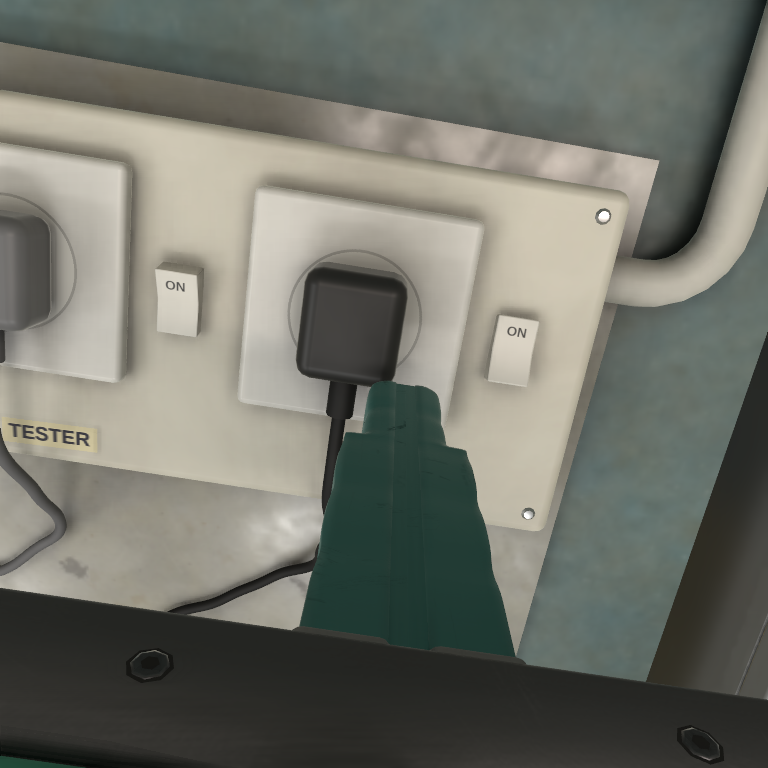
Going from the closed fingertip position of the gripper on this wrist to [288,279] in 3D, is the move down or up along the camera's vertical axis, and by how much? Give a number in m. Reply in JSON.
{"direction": "up", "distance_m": 0.050}

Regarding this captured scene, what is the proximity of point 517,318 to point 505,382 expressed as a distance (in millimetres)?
25

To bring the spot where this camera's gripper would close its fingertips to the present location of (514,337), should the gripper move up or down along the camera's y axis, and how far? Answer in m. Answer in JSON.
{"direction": "up", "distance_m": 0.029}

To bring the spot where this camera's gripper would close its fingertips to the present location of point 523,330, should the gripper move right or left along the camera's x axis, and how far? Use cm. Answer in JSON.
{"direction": "right", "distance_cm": 4.9}

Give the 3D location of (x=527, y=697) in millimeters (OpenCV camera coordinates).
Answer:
(16, 34, 72)

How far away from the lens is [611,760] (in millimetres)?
65

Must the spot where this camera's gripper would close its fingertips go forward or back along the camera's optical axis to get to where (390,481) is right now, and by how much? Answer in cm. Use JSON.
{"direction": "back", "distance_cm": 7.0}

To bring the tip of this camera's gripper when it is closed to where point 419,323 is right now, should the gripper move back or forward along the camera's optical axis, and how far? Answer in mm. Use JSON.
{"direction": "forward", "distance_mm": 37}

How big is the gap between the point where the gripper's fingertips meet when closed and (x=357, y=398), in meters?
0.050

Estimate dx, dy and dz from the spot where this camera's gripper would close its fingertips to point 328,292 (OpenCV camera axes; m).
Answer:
(-0.023, -0.042, 0.010)

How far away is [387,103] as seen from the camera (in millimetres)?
272

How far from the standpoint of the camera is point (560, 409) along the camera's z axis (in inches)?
10.39

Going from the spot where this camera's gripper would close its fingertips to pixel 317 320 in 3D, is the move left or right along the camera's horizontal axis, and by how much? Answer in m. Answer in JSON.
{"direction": "left", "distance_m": 0.027}

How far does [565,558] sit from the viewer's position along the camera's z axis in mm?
337

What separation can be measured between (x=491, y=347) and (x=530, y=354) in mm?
15

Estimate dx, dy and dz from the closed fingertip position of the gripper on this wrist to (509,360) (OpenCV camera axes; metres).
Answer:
(0.044, -0.020, 0.044)

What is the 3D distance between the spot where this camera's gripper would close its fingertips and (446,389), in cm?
5.0

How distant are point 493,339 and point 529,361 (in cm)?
1.6

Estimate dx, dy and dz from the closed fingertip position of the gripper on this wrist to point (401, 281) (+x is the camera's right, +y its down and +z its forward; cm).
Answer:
(0.1, -4.6, 1.4)

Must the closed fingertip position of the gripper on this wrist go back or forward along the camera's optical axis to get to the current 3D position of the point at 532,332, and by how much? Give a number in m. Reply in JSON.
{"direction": "forward", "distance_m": 0.042}
